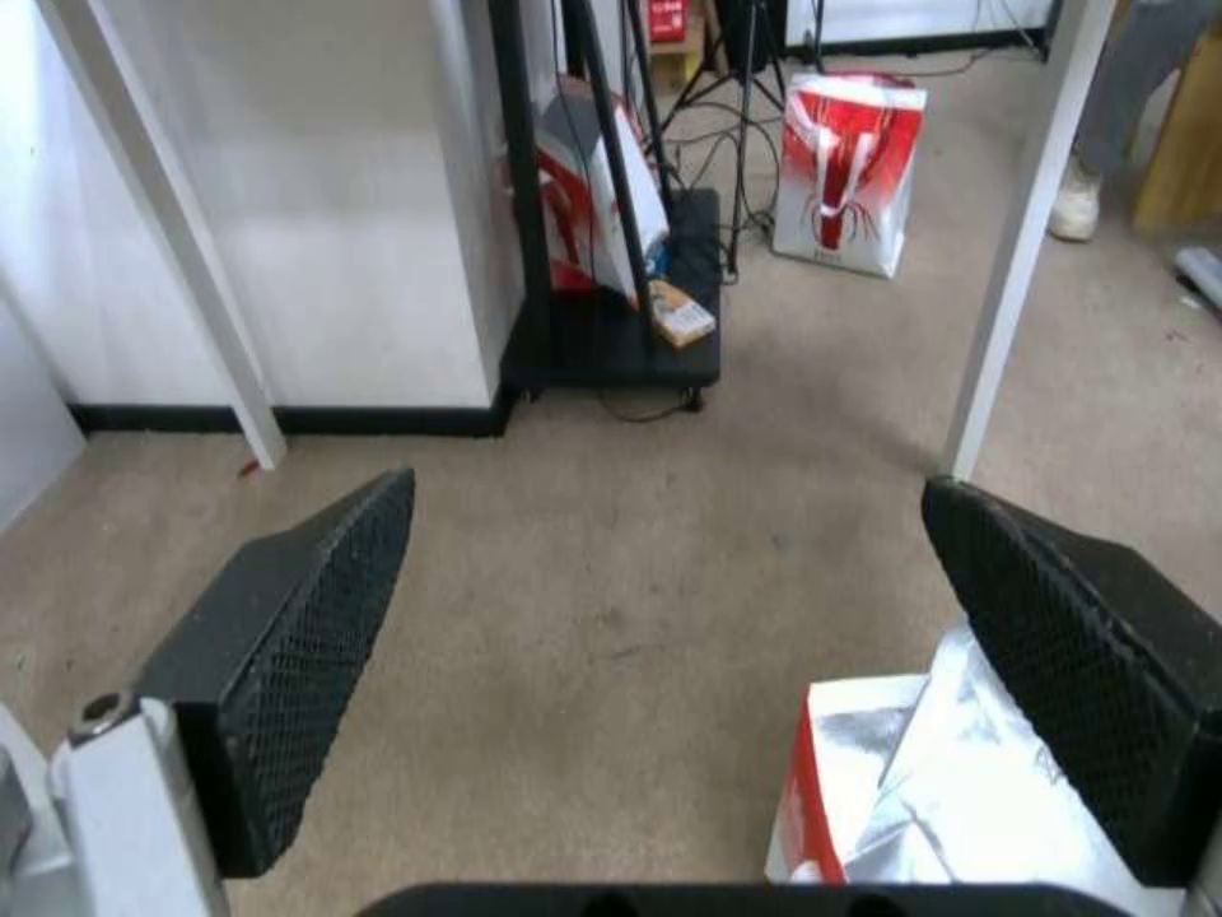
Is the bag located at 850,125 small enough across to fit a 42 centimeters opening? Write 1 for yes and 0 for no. 1
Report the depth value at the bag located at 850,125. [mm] 1313
